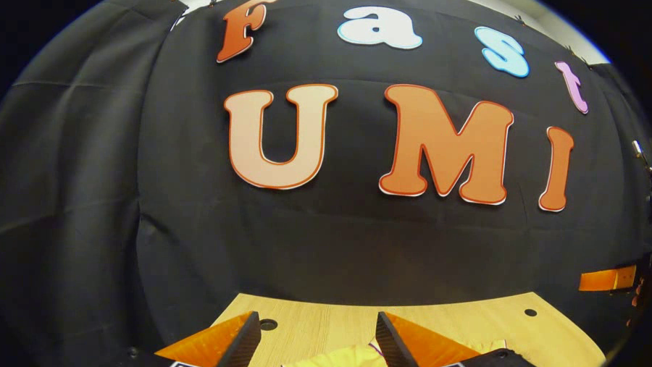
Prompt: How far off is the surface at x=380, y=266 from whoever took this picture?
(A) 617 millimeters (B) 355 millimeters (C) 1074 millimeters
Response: A

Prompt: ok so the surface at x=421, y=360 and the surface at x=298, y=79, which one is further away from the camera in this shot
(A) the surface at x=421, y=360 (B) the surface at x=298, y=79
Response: B

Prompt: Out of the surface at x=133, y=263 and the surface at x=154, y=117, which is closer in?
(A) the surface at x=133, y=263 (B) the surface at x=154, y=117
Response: A

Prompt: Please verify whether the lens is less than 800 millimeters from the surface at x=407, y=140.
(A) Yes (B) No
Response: A

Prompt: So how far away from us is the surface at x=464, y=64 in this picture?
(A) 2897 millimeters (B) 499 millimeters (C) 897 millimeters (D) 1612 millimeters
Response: B

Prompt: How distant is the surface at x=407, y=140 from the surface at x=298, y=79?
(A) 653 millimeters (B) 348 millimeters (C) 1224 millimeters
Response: B

